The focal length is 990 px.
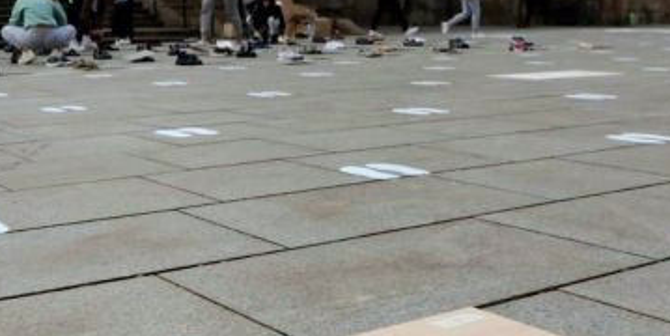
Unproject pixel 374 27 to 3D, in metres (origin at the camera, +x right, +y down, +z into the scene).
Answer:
(0.93, -3.39, 24.36)

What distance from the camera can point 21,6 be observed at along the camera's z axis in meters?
14.7

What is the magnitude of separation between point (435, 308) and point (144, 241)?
1364mm

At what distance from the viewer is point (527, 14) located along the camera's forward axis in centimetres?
3039

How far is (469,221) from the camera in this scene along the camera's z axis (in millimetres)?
4365

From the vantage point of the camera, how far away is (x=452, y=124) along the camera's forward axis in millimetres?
7688

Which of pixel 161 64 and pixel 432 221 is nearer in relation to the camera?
pixel 432 221

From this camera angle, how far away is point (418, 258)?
3.75m

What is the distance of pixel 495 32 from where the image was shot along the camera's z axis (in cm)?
2523

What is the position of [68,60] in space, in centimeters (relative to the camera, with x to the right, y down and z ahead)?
(-397, -159, 1465)

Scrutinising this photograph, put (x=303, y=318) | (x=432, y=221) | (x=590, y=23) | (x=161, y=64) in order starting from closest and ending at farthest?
(x=303, y=318) < (x=432, y=221) < (x=161, y=64) < (x=590, y=23)

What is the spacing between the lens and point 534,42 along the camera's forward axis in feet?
67.2

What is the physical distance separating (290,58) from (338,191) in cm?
1016

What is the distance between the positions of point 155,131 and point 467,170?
8.77ft

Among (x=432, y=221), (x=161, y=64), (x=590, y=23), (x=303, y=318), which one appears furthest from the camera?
(x=590, y=23)

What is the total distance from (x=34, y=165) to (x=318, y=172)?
5.63 ft

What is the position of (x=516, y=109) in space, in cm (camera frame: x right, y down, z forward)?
(156, -50, 871)

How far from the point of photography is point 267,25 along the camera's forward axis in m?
19.5

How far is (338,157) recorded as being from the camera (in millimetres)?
6056

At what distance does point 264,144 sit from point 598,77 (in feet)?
21.4

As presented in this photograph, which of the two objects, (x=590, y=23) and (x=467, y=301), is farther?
(x=590, y=23)

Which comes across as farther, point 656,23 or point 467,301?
point 656,23

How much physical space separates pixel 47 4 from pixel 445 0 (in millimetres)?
16375
